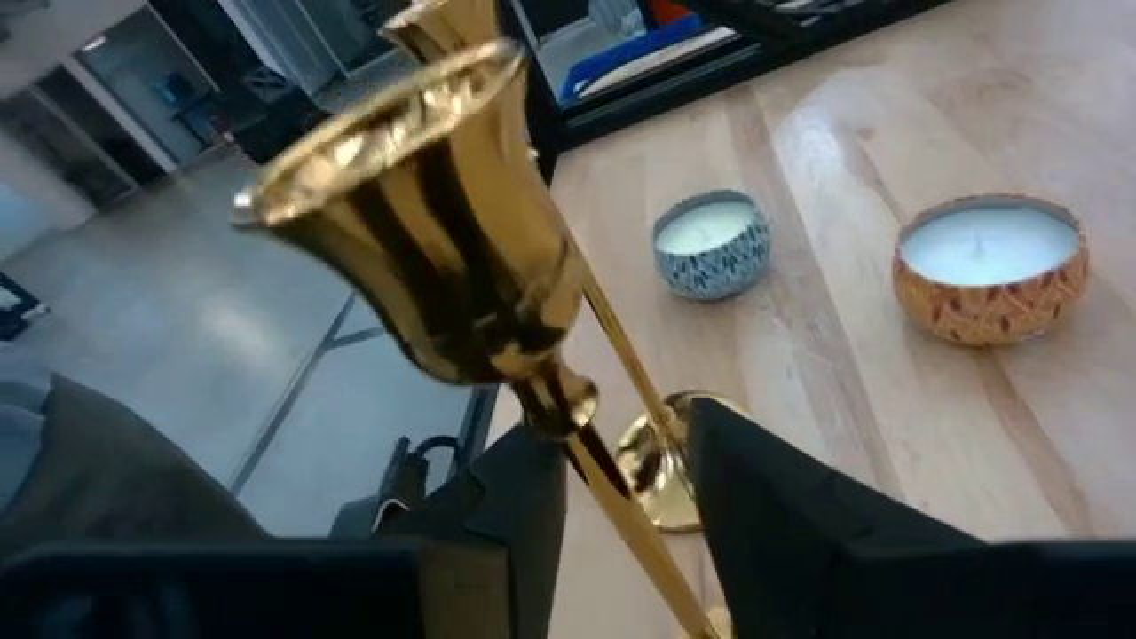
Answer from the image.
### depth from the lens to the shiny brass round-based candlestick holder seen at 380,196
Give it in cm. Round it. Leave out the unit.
7

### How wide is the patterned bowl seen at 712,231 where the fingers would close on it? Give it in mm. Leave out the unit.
58

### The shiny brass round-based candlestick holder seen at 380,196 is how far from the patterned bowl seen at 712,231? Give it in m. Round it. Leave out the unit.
0.25

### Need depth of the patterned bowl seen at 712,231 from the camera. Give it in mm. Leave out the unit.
296

